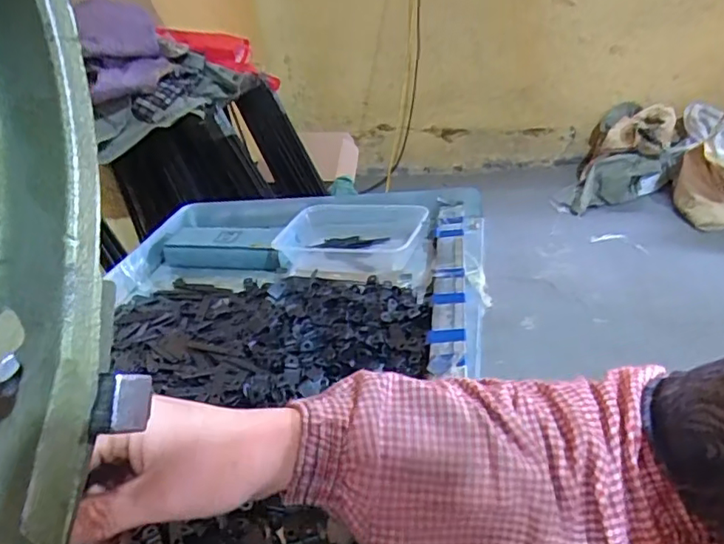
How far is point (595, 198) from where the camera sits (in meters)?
2.511

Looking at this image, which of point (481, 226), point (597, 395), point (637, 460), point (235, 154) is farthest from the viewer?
point (235, 154)

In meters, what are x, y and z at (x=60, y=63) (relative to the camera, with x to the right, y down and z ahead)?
(-0.098, -0.067, 0.189)

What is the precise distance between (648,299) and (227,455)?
184.0 cm

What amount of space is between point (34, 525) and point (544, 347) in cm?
172.5

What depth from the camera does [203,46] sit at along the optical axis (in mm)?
1660

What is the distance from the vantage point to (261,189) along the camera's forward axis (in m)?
1.819

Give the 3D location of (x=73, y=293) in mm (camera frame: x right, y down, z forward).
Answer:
(-94, 7, 190)

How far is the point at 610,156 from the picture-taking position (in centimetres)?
244.4

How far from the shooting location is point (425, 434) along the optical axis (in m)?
0.325

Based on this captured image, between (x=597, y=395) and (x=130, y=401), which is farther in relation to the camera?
(x=597, y=395)

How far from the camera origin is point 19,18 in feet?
0.608

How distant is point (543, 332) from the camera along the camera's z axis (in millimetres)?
1796

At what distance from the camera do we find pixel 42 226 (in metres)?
0.193

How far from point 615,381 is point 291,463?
0.669 ft

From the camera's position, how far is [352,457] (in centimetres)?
30.7

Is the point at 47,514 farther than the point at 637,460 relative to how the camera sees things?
No

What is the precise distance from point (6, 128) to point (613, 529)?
33.8 cm

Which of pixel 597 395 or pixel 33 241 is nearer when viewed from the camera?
pixel 33 241

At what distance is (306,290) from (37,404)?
0.431 meters

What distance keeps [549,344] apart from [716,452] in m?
1.545

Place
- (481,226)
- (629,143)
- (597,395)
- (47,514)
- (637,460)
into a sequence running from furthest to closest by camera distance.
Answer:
(629,143)
(481,226)
(597,395)
(637,460)
(47,514)

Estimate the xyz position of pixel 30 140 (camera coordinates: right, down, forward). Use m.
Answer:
(-0.110, -0.044, 0.194)
